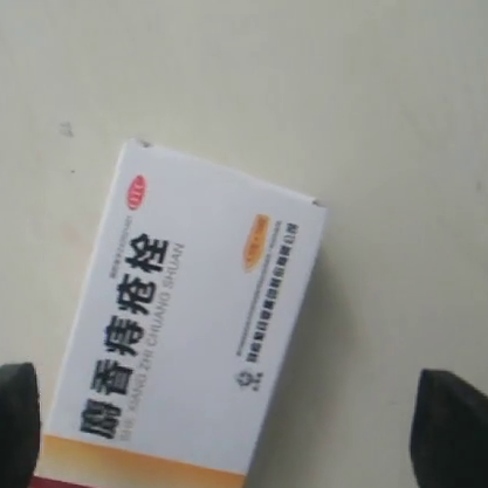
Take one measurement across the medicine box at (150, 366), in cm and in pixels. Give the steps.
Real size ≈ 5.7 cm
Endpoints: (69, 343), (269, 401)
Size in the image = √((269 - 69)² + (401 - 343)²) = 208 px
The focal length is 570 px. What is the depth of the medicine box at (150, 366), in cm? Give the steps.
Depth = focal length × real size / size in the image = 570 × 5.7 / 208 = 15.6 cm
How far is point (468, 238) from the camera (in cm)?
19.9
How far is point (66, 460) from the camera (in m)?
0.154
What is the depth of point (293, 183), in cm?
18.6
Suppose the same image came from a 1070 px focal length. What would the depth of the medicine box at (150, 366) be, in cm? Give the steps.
Depth = focal length × real size / size in the image = 1070 × 5.7 / 208 = 29.3 cm
